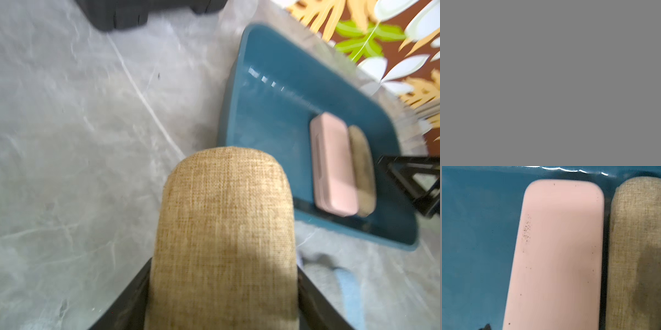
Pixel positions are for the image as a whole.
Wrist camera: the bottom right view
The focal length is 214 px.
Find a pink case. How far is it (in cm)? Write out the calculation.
Location: (556, 276)
Endpoints: (508, 293), (600, 298)
Apparent span = sqrt((600 - 508)**2 + (298 - 293)**2) = 92 px
Actual span ~ 6.8 cm
Distance from the camera = focal length * actual span / apparent span = 214 * 6.8 / 92 = 15.8 cm
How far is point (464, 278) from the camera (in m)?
0.198
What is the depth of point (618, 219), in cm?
16.8
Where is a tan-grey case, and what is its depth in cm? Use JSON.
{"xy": [648, 259], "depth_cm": 15.4}
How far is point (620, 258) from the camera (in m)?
0.157
